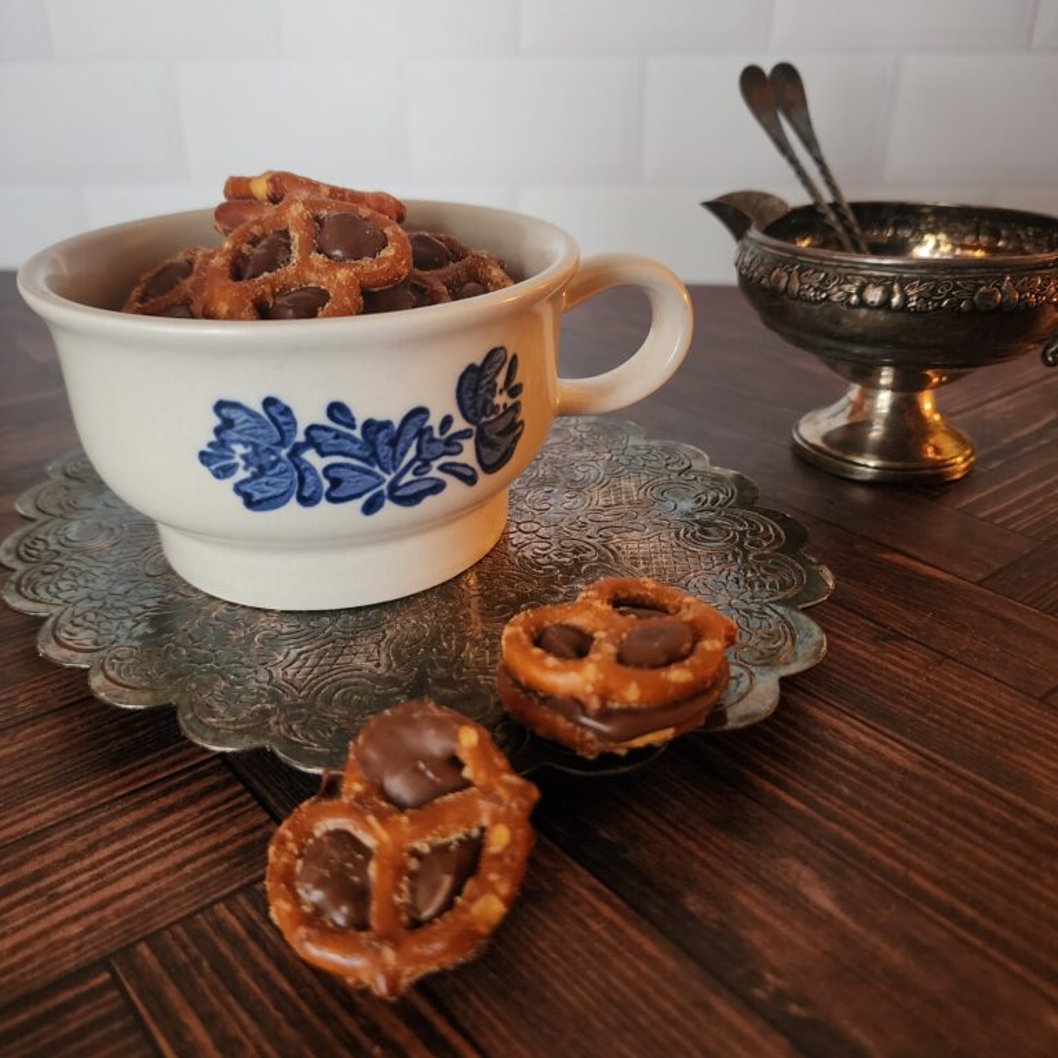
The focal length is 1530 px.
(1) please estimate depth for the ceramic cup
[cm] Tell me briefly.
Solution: That's 31.2 centimetres.
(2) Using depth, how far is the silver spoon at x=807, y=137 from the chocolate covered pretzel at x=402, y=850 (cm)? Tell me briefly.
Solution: roughly 30.2 centimetres
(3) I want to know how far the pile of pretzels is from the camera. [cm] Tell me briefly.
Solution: Around 32.6 centimetres.
